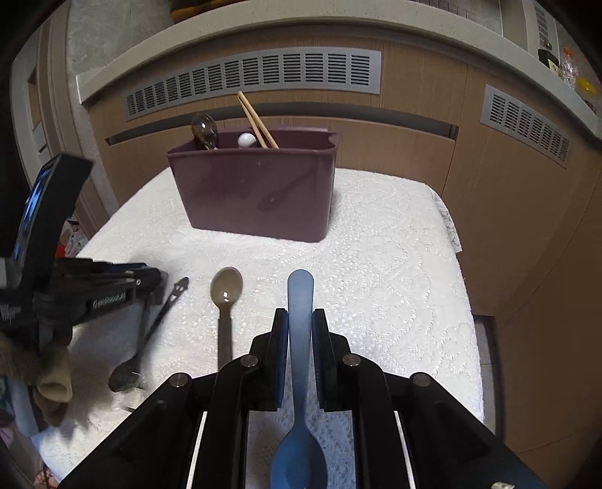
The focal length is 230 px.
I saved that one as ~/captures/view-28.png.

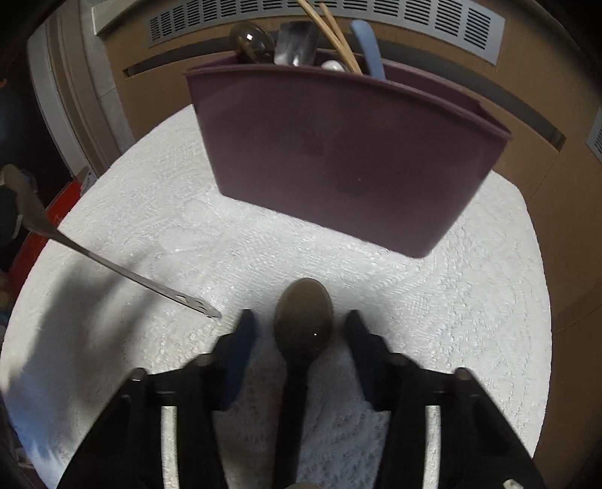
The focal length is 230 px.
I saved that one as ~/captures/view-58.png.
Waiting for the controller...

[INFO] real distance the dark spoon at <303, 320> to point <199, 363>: 0.060 m
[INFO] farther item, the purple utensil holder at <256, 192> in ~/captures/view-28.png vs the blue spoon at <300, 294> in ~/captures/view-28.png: the purple utensil holder
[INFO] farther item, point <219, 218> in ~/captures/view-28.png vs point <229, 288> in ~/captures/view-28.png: point <219, 218> in ~/captures/view-28.png
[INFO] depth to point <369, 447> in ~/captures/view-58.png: 0.085 m
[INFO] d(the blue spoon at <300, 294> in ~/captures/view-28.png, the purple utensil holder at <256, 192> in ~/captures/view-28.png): 0.129 m
